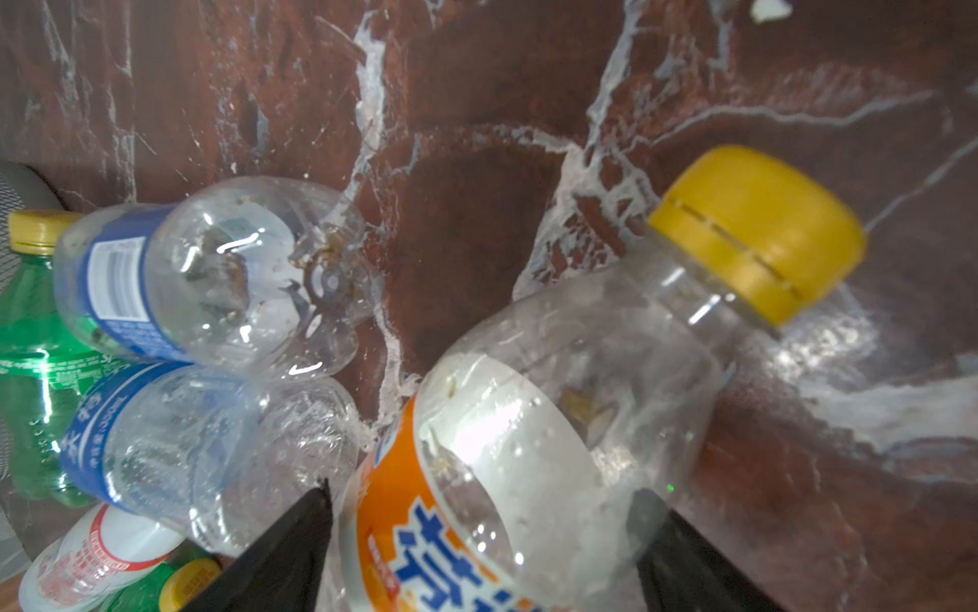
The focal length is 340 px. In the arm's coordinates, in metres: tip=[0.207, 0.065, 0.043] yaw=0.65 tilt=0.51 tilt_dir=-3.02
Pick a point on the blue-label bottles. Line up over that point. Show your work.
Blue-label bottles: pixel (201, 276)
Spot straight below the gripper: (472, 505)
Error right in the image ~ -0.072 m
Error up in the image ~ 0.057 m
Image right, in the arm's axes = (cos(yaw), sin(yaw)) = (cos(0.65), sin(0.65)) = (0.796, 0.605)
Image up, in the arm's axes = (-sin(yaw), cos(yaw)) = (-0.605, 0.796)
Move = error right * image right + error up * image up = -0.072 * (0.796, 0.605) + 0.057 * (-0.605, 0.796) = (-0.092, 0.002) m
Goal = tip + move = (0.207, 0.065) + (-0.092, 0.002) = (0.115, 0.067) m
Length of the move = sqrt((-0.092)**2 + 0.002**2) = 0.092 m
Lined up before the move (within 0.02 m)? 0.092 >= 0.02, so no
